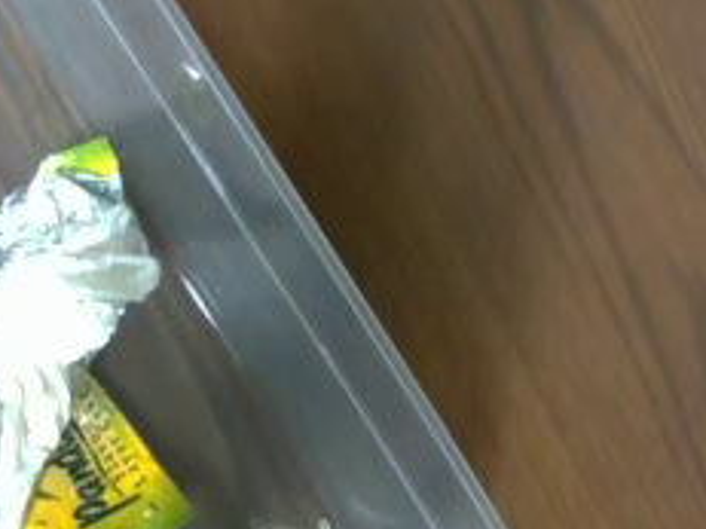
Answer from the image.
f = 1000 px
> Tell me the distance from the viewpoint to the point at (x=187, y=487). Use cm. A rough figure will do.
approximately 37 centimetres
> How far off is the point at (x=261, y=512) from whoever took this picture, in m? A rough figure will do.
approximately 0.38 metres
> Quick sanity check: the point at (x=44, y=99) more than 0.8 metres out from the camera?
no
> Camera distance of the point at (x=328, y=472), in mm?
approximately 384 millimetres
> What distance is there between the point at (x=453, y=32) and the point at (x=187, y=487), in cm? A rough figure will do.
approximately 23 centimetres
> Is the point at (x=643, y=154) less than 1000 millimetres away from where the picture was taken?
yes
